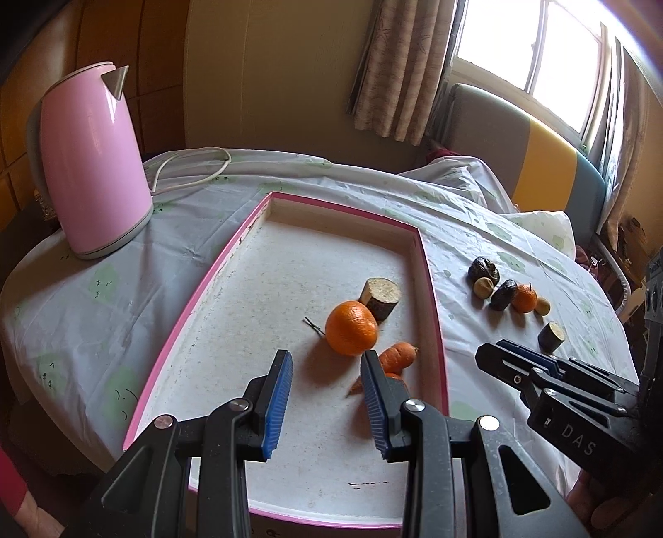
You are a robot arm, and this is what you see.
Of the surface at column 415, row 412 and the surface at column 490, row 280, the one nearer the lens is the surface at column 415, row 412.
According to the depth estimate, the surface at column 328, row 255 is 26.8 cm from the camera.
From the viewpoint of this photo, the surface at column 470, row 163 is 68.3 cm away.
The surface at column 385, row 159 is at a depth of 116.4 cm.
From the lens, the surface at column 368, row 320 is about 17.9 cm away.
